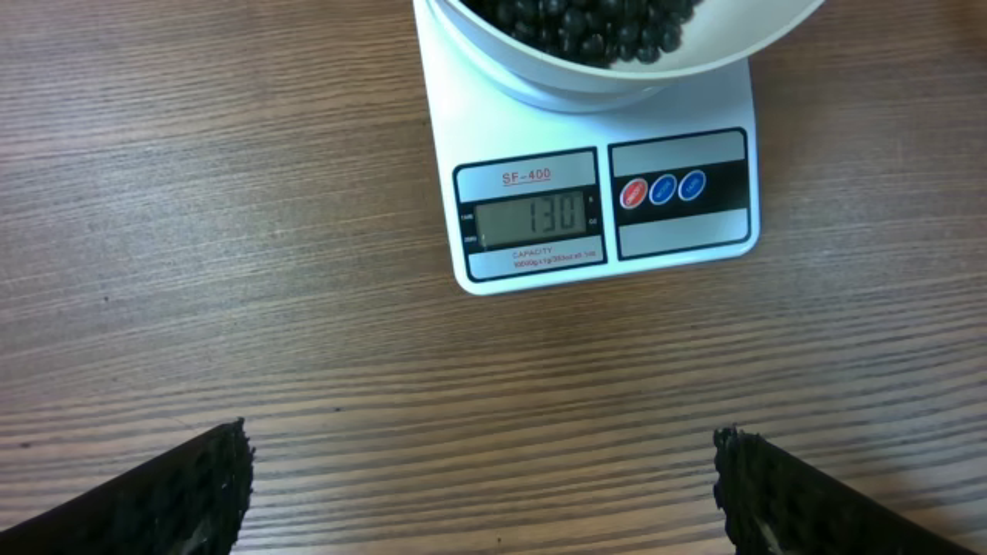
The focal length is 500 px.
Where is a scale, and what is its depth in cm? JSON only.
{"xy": [591, 195], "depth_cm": 23.7}
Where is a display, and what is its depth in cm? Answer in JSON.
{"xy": [522, 221], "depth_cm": 23.7}
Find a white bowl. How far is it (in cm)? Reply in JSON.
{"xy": [734, 25], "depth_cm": 19.0}
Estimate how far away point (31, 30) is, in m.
0.237
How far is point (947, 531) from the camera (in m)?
0.279
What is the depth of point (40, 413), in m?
0.248
